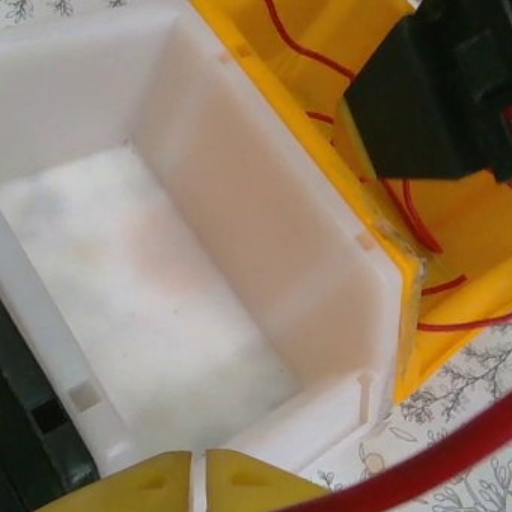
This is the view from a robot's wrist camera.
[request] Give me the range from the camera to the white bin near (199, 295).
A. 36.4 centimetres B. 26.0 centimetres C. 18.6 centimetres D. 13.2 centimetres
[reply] B
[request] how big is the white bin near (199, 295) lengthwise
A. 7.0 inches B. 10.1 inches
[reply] A
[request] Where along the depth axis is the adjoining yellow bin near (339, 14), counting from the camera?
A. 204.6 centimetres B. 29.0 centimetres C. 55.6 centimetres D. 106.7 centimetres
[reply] B
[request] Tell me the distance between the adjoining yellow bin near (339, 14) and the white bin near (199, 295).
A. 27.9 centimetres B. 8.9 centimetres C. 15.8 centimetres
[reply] C
